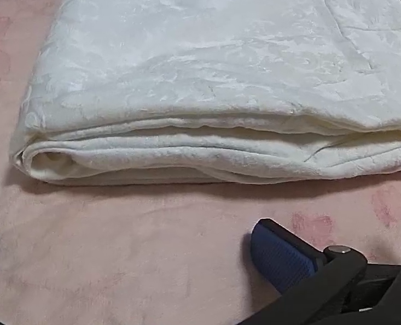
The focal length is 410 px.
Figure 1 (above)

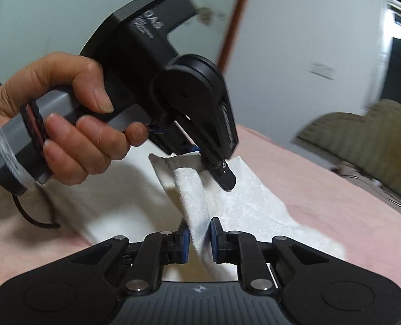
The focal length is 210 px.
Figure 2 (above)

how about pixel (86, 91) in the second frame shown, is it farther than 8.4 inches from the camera No.
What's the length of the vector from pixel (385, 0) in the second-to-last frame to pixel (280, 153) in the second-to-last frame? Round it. 8 inches.
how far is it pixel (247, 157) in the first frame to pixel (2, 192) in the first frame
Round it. 4 inches.
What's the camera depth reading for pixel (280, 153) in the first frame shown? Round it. 6 inches.
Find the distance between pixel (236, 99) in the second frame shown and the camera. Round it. 61 inches.
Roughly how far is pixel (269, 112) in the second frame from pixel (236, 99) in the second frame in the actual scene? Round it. 11 inches.
